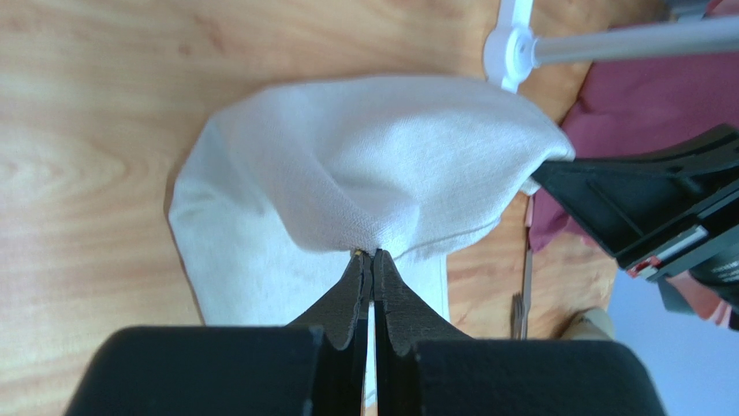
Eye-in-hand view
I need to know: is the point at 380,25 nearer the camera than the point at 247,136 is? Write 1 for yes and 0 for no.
0
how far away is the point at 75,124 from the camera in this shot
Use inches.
8 inches
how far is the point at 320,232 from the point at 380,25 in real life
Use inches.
9 inches
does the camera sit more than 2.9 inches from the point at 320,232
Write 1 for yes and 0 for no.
1
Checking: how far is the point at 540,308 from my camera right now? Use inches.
24 inches
